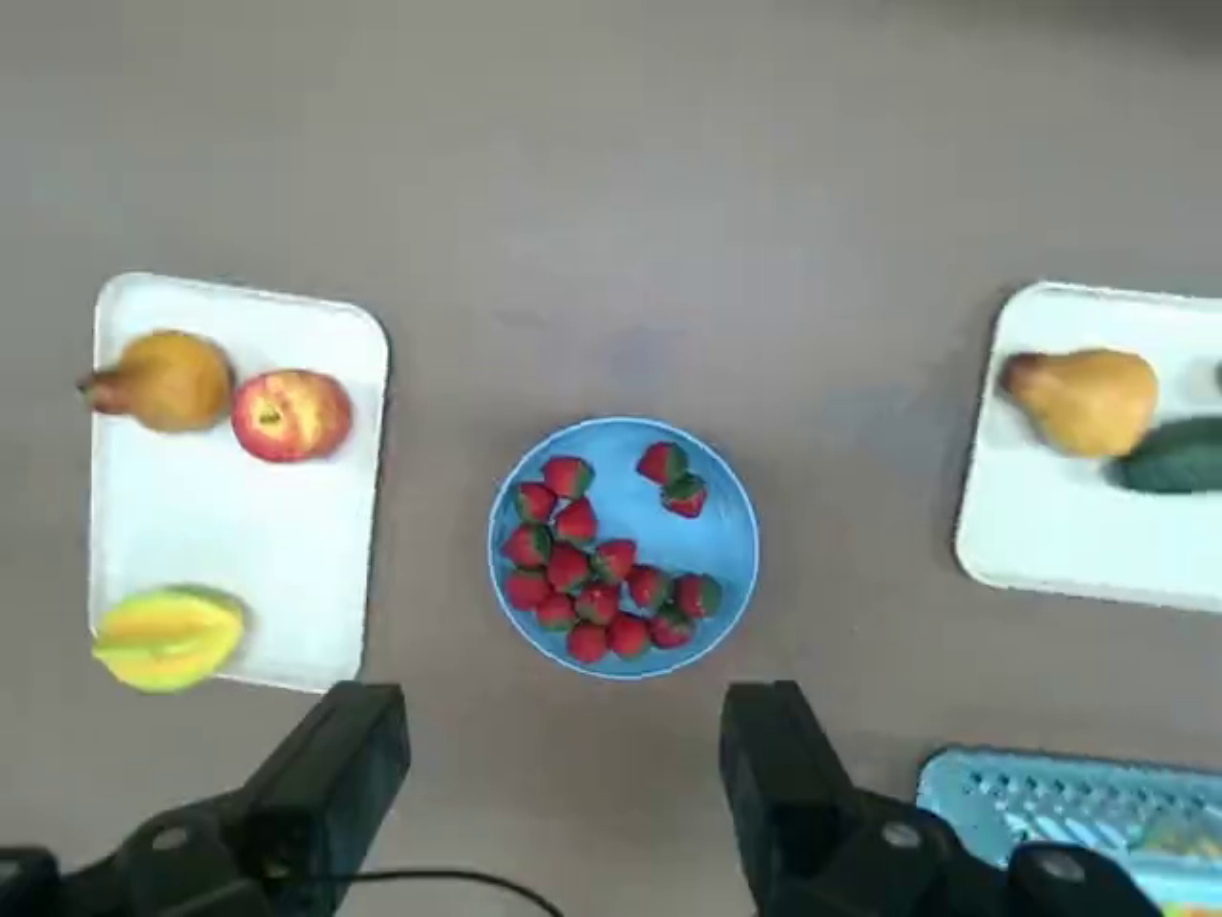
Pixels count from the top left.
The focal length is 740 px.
[request] To pick up the blue bowl, how wide is it across? Round it. Tell me briefly.
[reply] About 20 centimetres across.
[request] Measure the dark red strawberries @ (573, 568) to the blue bowl @ (617, 469), straight line. Round it. Answer in a sentence.
[reply] That's roughly 8 centimetres.
[request] distance camera the blue bowl
Round it. Answer in a sentence.
[reply] I'd say 55 centimetres.
